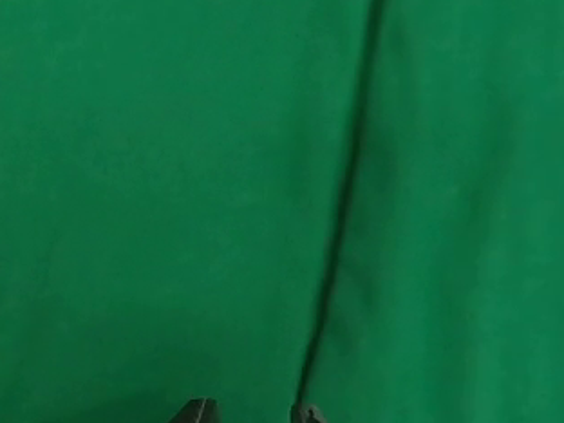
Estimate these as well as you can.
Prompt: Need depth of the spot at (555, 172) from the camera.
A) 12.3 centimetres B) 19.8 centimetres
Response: B

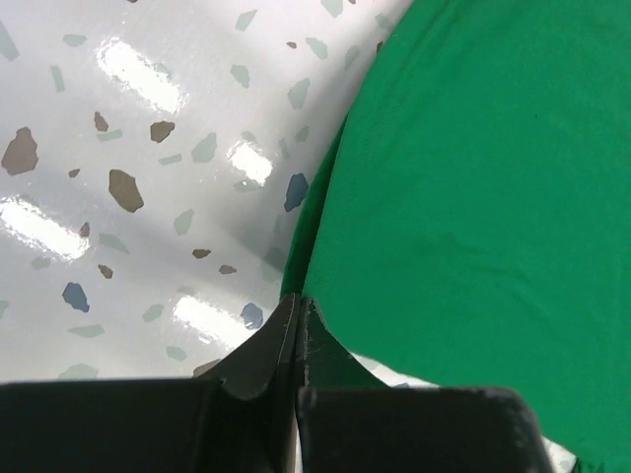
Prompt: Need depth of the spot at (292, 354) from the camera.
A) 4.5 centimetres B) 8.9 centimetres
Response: B

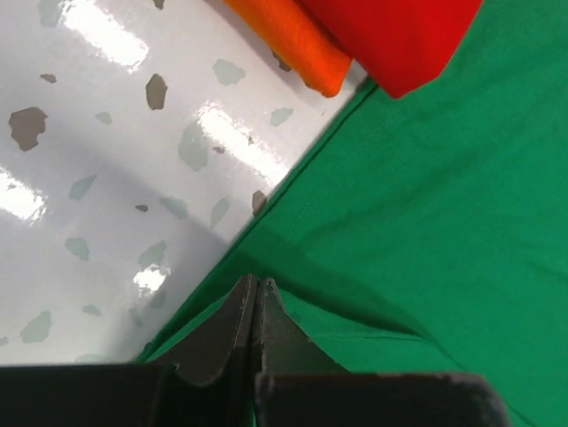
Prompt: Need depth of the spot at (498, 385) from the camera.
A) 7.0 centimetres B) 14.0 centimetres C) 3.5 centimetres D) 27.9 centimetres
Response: D

